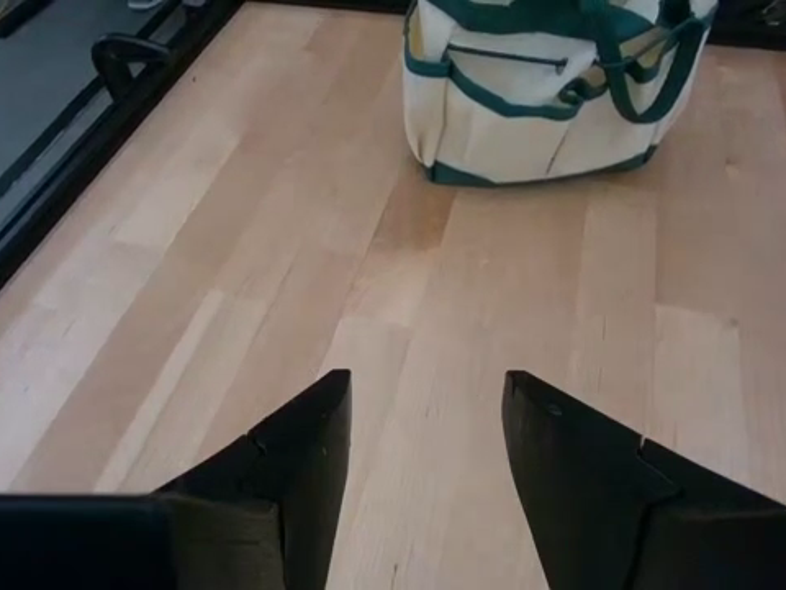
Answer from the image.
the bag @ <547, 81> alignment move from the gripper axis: right: 8.9 cm / up: 7.1 cm
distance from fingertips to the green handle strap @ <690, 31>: 30.5 cm
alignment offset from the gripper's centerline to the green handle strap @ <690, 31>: right: 16.7 cm / up: 9.7 cm
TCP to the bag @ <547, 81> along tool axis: 23.7 cm
